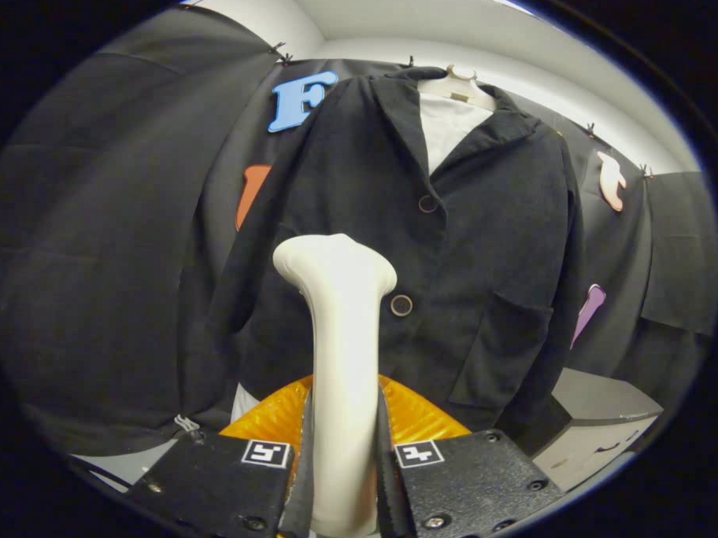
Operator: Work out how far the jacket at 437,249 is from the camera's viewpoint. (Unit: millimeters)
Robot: approximately 263 millimeters
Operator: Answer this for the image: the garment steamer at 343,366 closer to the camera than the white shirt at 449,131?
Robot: yes
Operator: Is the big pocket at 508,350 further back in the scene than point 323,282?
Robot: yes
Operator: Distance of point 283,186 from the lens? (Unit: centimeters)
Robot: approximately 31.9 centimeters
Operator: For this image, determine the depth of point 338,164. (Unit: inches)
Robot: approximately 11.7 inches
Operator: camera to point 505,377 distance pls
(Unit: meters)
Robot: approximately 0.231 meters
